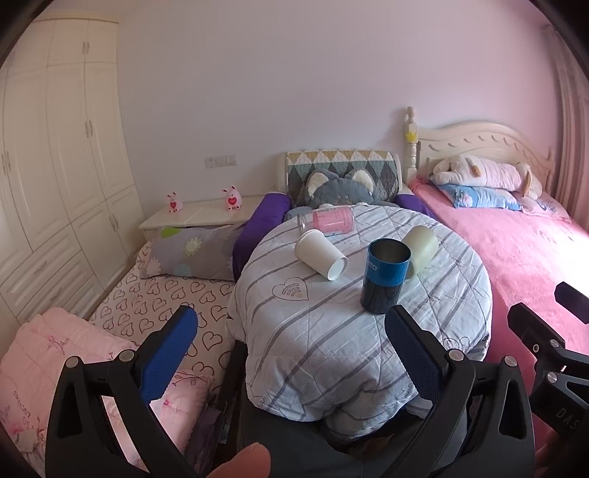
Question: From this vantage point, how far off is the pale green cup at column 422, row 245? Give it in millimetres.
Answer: 391 millimeters.

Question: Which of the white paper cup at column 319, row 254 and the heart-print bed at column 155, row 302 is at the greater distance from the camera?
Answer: The heart-print bed.

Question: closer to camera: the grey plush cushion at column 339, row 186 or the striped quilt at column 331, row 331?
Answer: The striped quilt.

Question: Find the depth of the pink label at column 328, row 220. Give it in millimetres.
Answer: 543 millimeters.

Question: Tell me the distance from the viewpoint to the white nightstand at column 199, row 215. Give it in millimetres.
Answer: 1489 millimeters.

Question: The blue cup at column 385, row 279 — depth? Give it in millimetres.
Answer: 303 millimeters.

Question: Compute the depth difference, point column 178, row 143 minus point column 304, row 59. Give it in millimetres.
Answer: 418 millimeters.

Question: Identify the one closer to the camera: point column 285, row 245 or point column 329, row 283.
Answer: Point column 329, row 283.

